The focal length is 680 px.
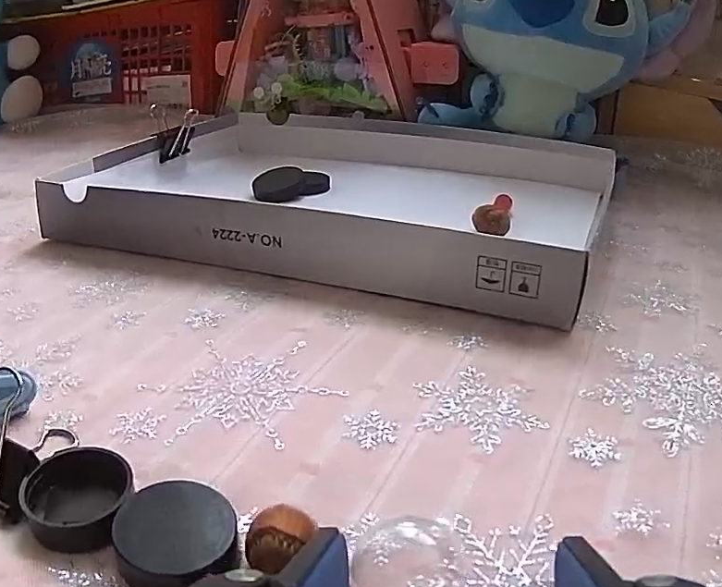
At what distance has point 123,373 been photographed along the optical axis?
0.248 metres

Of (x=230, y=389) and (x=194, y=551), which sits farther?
(x=230, y=389)

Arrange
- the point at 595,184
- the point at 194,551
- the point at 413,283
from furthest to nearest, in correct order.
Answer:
1. the point at 595,184
2. the point at 413,283
3. the point at 194,551

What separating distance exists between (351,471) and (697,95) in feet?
1.586

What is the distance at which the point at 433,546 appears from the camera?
17.3 centimetres

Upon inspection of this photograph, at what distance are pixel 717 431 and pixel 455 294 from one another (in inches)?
4.81

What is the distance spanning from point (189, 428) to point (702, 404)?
182mm

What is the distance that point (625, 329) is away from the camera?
28.1 centimetres

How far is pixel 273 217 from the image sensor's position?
0.310m

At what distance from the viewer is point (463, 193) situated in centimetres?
44.8

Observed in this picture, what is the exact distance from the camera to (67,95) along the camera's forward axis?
771mm

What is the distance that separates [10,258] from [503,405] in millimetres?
290

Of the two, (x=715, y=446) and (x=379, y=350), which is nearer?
(x=715, y=446)

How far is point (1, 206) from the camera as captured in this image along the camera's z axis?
1.456 feet

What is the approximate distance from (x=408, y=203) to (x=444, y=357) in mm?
184

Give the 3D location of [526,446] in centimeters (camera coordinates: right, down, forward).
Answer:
(5.2, 4.8, 21.0)

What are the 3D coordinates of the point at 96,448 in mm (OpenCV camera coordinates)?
(-79, 43, 190)

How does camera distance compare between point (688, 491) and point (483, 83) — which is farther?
point (483, 83)

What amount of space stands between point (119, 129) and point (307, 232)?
449 mm

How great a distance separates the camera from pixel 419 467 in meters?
0.202

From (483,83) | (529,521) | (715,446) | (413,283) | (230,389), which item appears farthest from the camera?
(483,83)

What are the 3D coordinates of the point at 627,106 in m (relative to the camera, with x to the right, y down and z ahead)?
(0.221, -0.165, 0.545)

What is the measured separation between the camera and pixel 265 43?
565 mm
